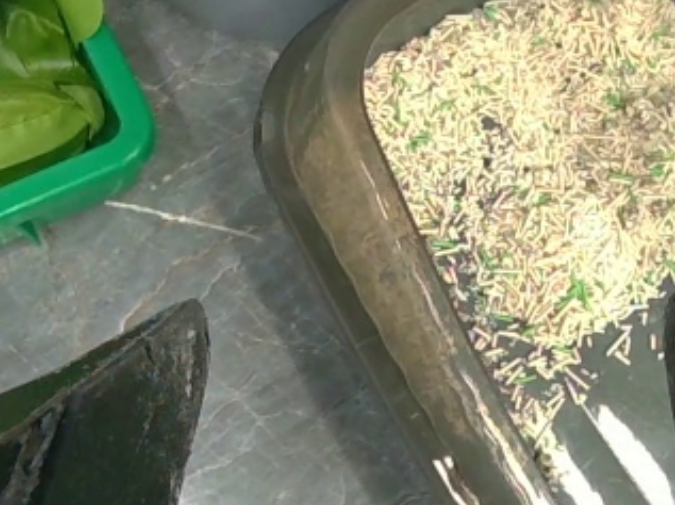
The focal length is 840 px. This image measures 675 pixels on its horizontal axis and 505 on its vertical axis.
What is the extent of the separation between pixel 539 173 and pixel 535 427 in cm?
11.6

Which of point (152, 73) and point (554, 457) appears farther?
point (152, 73)

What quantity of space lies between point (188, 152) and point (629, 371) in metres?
0.22

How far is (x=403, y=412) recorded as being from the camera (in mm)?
292

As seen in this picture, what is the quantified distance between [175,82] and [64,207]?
0.08 meters

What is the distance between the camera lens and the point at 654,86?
0.40 meters

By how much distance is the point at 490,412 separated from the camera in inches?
10.91

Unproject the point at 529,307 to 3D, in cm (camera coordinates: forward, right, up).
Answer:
(37.1, 8.7, -2.5)

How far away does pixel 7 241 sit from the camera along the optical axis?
0.37m

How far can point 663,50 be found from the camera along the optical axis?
1.321ft

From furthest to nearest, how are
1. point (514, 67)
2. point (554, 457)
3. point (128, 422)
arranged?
point (514, 67), point (554, 457), point (128, 422)

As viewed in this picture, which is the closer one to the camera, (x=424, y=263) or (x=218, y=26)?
(x=424, y=263)

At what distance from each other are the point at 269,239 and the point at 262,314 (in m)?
0.03

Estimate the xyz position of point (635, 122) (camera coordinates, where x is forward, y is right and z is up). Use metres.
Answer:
(0.389, 0.144, 0.063)

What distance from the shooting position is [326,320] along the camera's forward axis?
0.37 m

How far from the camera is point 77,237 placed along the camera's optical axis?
37.7 cm

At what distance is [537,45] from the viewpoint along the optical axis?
15.66 inches

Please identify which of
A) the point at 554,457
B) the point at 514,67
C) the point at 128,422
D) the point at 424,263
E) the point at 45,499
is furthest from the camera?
the point at 514,67

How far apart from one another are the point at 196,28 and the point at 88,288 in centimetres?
13.2

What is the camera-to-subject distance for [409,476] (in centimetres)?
35.6

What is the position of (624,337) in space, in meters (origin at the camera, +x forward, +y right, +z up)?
(0.370, 0.131, -0.039)

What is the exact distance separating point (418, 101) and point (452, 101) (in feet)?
0.06
